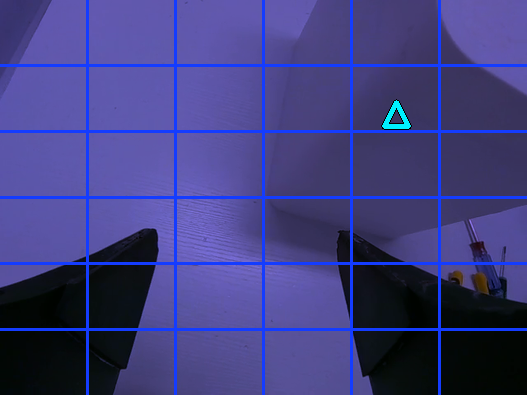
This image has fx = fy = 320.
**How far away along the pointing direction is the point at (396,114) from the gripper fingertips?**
8.0cm along the approach axis.

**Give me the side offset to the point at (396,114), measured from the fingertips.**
8.8cm to the right to line up with the point at (396,114).

